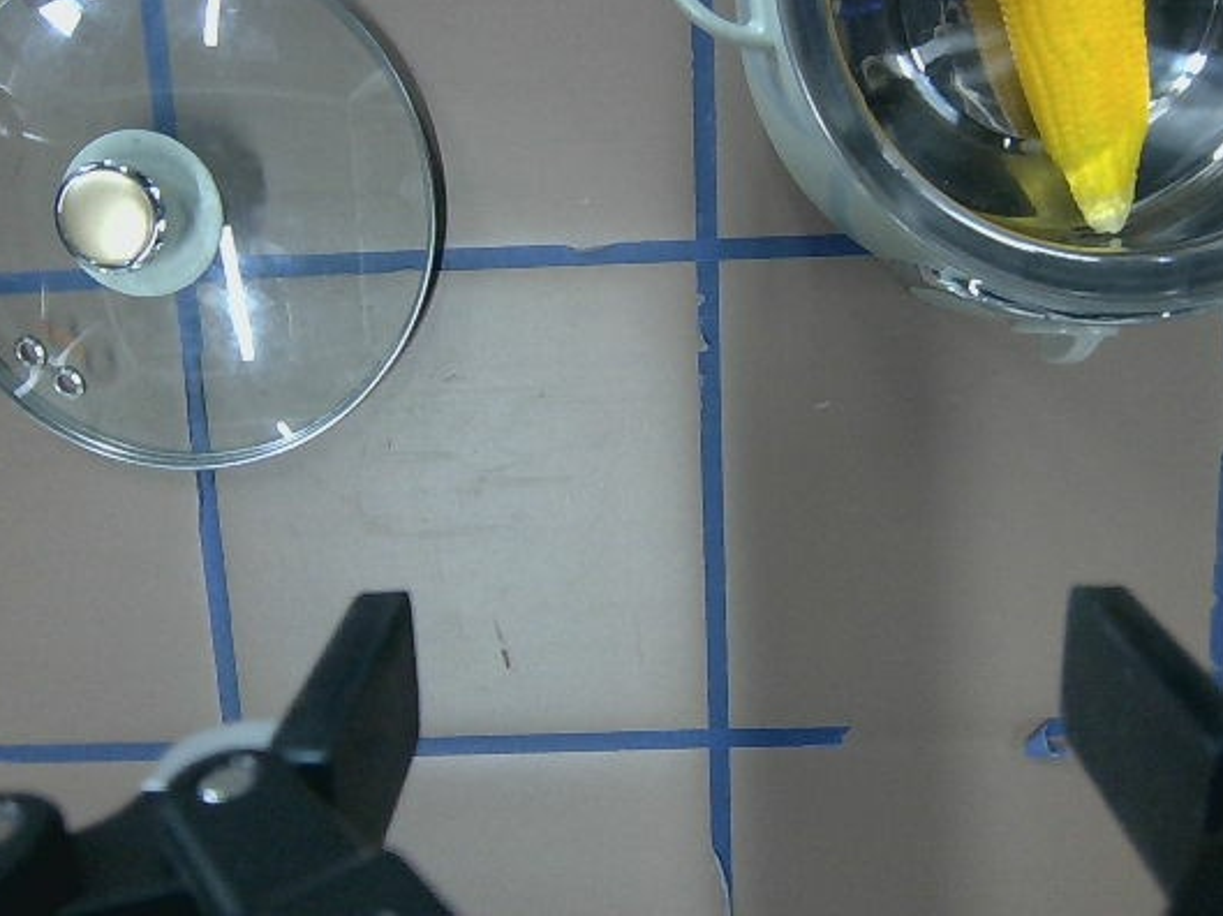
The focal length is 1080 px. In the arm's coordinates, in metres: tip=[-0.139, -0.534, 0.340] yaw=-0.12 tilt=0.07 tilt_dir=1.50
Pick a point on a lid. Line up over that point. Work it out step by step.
Lid: at (174, 163)
Where the gripper would land: (704, 338)
Error right in the picture ≈ -0.216 m
Error up in the picture ≈ 0.082 m
Picture right, in the arm's axes = (cos(yaw), sin(yaw)) = (cos(-0.12), sin(-0.12)) = (0.993, -0.120)
Picture up, in the arm's axes = (-sin(yaw), cos(yaw)) = (0.120, 0.993)
Move = error right · picture right + error up · picture up = -0.216 · (0.993, -0.120) + 0.082 · (0.120, 0.993) = (-0.205, 0.107) m
New position = tip + move = (-0.139, -0.534) + (-0.205, 0.107) = (-0.344, -0.427) m
Length of the move = √((-0.205)² + 0.107²) = 0.231 m
Lined up already (within 0.02 m)? 0.231 ≥ 0.02, so no
